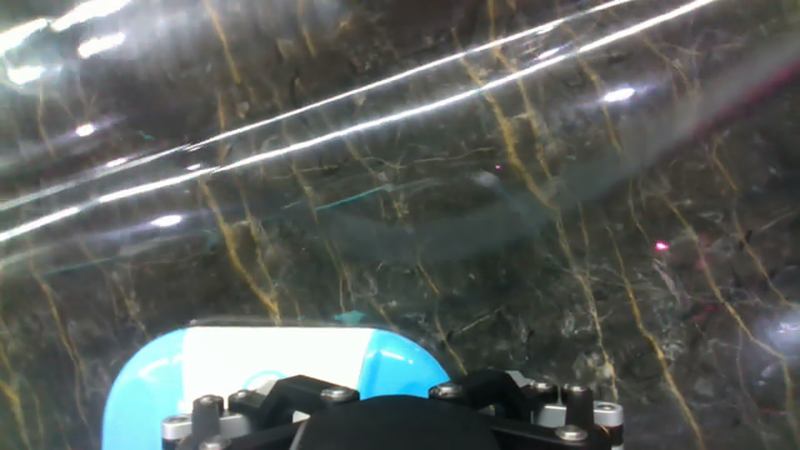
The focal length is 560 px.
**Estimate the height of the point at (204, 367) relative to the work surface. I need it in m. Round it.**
0.02

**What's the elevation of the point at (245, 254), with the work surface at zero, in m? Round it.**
0.00

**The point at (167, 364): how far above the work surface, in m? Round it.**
0.02

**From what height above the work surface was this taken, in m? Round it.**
0.27

